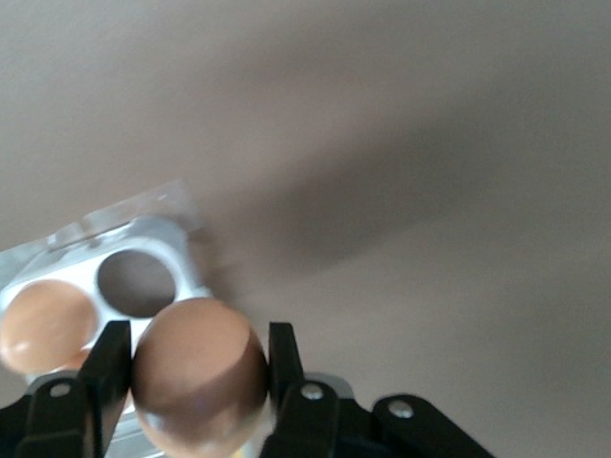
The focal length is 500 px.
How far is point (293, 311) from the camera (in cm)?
28.7
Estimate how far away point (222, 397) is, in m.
0.15
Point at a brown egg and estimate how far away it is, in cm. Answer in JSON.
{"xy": [46, 326], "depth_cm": 23.4}
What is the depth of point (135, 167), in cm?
26.3
